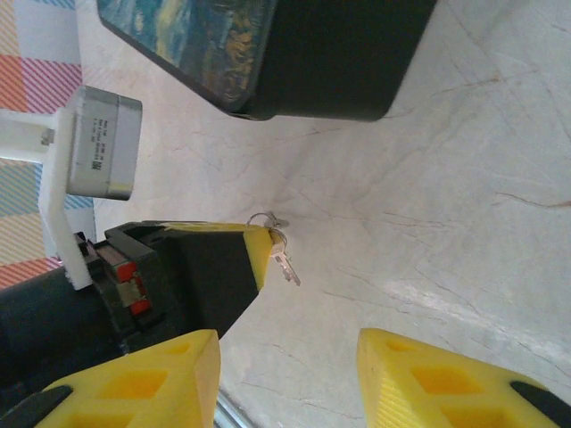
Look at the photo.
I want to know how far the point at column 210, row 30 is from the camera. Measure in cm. about 12.7 centimetres
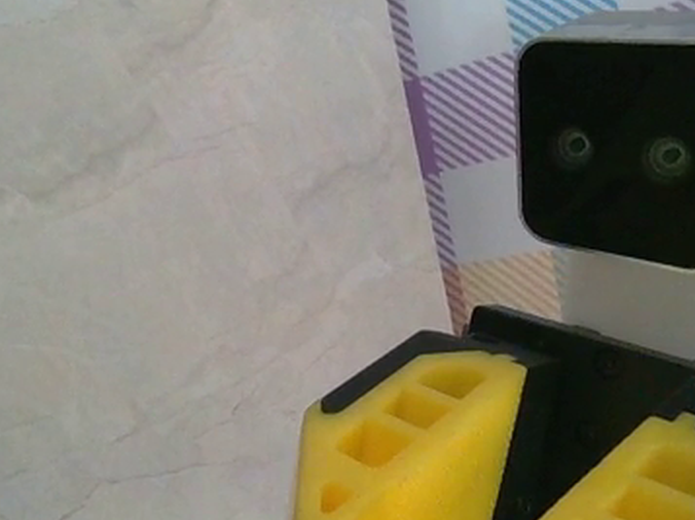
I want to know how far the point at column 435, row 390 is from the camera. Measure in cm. about 13.7 centimetres
